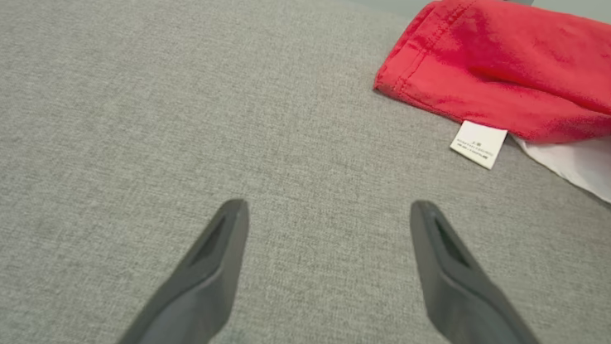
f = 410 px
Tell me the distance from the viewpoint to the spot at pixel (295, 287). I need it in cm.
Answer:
I'd estimate 15.3 cm.
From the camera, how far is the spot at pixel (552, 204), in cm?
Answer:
Around 20.9 cm.
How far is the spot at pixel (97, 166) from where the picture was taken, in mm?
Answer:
It's 176 mm away.
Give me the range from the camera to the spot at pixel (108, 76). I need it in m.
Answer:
It's about 0.221 m away.
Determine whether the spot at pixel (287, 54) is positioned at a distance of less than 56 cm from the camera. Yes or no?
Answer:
yes
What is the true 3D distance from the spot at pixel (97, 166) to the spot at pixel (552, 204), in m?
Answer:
Somewhere around 0.225 m.
